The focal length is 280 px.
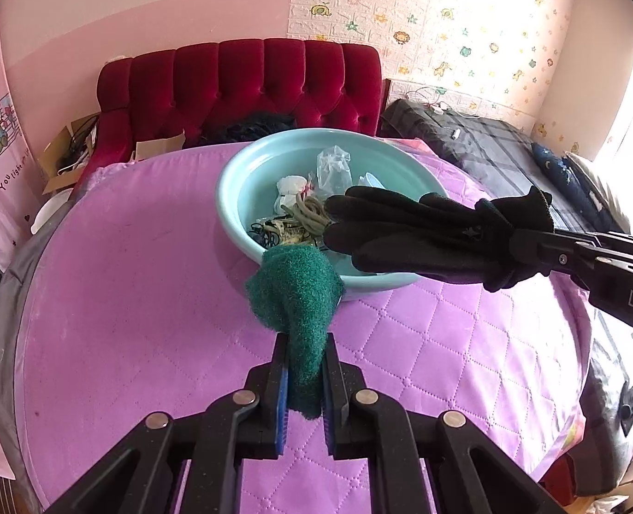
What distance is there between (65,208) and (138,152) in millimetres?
715

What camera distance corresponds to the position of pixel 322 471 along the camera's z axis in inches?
8.08

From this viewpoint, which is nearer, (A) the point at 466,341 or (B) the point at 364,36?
(A) the point at 466,341

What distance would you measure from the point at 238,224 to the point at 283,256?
5.48 inches

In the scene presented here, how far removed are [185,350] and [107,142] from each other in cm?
105.2

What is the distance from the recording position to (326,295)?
0.12 meters

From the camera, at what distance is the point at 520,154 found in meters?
1.30

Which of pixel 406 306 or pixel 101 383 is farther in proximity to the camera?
pixel 406 306

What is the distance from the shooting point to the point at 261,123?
0.96 metres

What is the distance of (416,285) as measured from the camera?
347 mm

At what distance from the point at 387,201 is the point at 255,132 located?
2.958 ft

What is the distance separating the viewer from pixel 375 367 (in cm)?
27.7

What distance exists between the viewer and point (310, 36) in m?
1.00

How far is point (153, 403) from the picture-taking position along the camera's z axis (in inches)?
8.57

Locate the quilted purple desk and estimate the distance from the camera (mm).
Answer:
[123, 319], 262 mm

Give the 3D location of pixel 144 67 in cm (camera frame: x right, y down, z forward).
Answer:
(-66.9, -77.5, 78.6)

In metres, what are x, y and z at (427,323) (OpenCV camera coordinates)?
(0.133, 0.077, 0.314)

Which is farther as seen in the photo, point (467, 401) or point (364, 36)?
point (364, 36)
